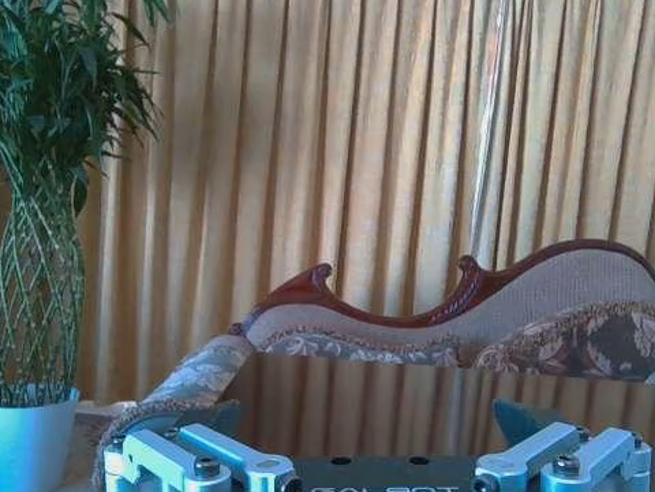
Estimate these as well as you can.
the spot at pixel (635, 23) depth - 2.62 meters
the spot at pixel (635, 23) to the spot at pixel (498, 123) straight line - 0.82 meters
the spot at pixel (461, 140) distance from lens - 2.59 meters
